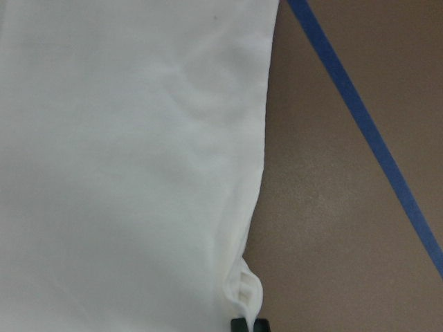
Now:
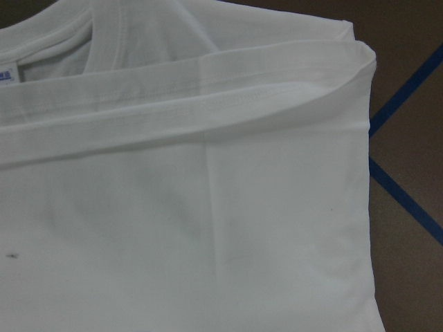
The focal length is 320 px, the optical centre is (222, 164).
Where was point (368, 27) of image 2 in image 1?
out of view
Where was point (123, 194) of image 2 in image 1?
out of view
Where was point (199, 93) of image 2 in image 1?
out of view
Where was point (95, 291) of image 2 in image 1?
out of view
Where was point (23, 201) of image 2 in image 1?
out of view
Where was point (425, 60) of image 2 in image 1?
out of view
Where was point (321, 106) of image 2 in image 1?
out of view
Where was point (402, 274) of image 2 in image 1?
[301, 154]
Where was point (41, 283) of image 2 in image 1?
out of view
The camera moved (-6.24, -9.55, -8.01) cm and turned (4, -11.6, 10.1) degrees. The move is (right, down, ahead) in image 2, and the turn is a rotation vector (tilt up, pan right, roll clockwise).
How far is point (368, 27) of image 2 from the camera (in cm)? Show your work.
Match in image 1: out of view, so can't triangulate
Depth ≈ 25.0 cm
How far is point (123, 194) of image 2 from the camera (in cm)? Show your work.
Match in image 1: out of view, so can't triangulate
Depth ≈ 25.4 cm
